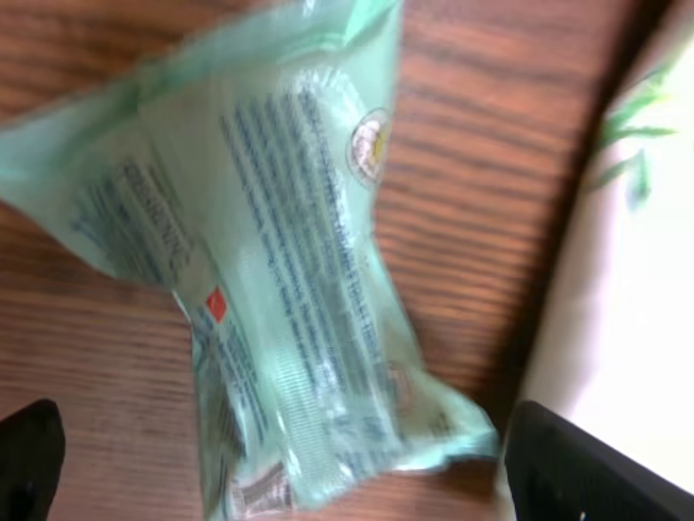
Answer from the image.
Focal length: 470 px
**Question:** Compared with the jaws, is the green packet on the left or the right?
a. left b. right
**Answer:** a

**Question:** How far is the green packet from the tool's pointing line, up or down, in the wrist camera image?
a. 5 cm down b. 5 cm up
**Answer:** b

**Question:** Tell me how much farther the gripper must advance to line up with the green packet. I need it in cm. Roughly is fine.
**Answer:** 1 cm

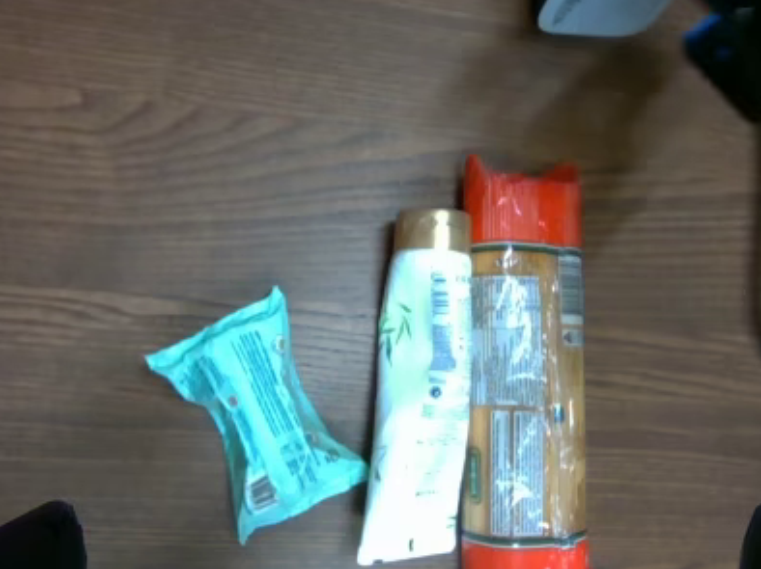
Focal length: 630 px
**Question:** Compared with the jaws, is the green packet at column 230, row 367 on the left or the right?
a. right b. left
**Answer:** b

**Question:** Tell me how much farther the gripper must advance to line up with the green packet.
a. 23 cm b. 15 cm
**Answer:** a

